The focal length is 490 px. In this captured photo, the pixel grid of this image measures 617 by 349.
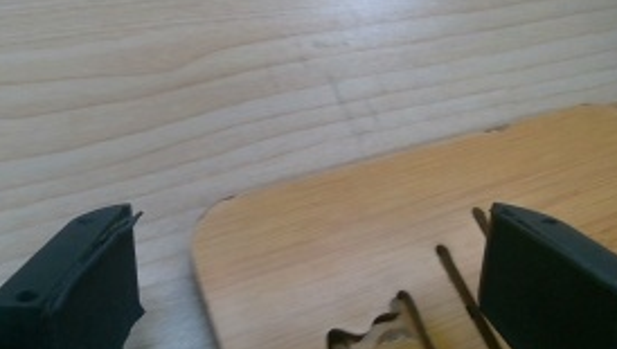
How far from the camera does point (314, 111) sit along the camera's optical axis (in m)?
0.15

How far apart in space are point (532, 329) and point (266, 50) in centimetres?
11.6

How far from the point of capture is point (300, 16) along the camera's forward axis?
0.576 feet

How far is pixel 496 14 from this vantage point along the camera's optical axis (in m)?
0.20

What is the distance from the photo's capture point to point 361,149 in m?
0.15

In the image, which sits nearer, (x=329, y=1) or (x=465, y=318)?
(x=465, y=318)

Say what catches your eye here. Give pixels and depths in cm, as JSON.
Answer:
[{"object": "wooden trivet", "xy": [458, 309], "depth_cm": 12.1}]

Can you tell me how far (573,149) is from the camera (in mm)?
156

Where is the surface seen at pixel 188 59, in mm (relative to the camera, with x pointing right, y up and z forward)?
(-39, 36, 155)

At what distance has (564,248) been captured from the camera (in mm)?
80

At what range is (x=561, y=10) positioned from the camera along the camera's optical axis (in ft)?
0.68

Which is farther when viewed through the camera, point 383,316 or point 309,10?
point 309,10

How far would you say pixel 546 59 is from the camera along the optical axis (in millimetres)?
189

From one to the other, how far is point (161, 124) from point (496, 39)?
0.13 metres

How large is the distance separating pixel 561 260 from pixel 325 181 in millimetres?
66

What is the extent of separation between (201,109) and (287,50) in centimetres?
3.8

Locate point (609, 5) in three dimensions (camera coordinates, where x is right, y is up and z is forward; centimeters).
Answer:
(12.1, 6.8, 21.5)

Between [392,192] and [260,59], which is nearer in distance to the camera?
[392,192]
